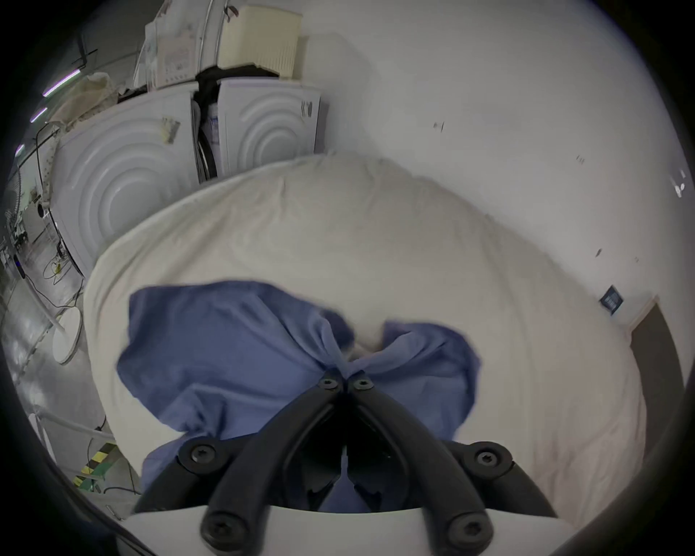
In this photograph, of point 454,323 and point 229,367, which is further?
point 454,323

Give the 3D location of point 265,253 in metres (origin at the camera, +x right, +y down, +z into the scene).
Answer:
(-0.132, -0.042, 0.312)

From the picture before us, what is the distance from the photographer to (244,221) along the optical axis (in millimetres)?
361

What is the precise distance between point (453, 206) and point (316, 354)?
65.6 cm

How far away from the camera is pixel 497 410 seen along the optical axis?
0.187 meters

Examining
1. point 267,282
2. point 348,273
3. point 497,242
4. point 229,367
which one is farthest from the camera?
point 497,242

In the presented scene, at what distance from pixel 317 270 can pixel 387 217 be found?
0.237 meters

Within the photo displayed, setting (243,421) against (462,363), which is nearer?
(243,421)

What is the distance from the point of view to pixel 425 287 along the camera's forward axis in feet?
1.032

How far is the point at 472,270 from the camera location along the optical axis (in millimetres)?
374

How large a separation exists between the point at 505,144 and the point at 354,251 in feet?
2.774

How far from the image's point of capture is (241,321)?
0.219 metres

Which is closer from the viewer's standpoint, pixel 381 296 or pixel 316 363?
pixel 316 363

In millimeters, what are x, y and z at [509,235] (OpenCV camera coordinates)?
(592, -160, 596)

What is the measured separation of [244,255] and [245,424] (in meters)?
0.244

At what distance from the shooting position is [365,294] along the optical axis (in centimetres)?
28.7

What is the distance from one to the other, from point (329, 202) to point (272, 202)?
13.0 centimetres

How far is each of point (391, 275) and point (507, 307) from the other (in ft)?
0.798

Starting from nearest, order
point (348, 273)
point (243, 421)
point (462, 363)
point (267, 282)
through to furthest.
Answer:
point (243, 421) → point (462, 363) → point (267, 282) → point (348, 273)

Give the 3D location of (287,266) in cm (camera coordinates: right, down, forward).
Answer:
(-9.0, -1.9, 30.1)

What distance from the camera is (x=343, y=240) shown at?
36.2 centimetres

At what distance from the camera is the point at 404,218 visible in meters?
0.464

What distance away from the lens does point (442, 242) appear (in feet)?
1.389
